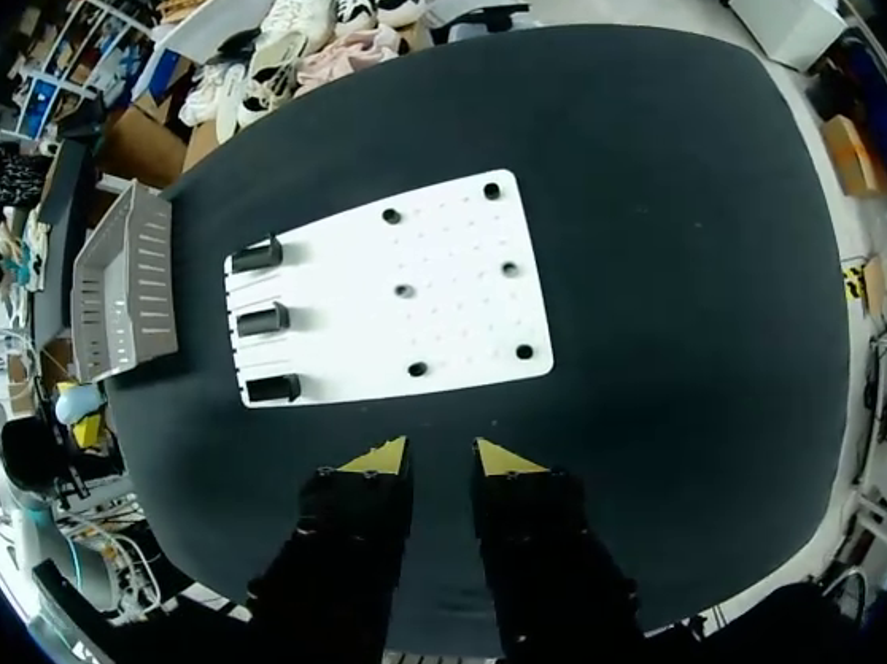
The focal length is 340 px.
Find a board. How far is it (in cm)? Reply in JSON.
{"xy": [452, 243], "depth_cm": 25.0}
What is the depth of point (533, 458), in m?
0.244
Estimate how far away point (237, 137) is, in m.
0.319
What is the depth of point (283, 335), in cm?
28.4
